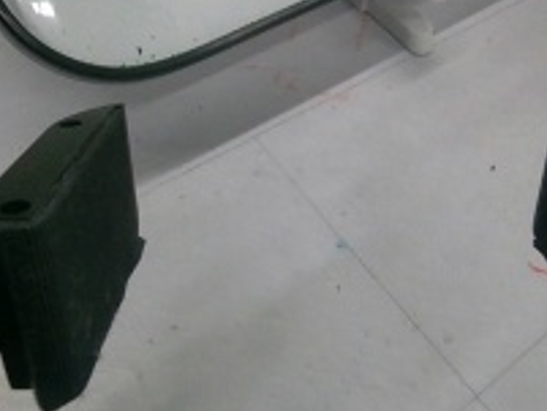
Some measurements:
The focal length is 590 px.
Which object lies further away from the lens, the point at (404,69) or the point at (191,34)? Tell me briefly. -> That's the point at (404,69).
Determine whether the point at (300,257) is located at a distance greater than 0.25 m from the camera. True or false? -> False.
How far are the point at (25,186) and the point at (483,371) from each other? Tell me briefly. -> Close to 0.113 m.
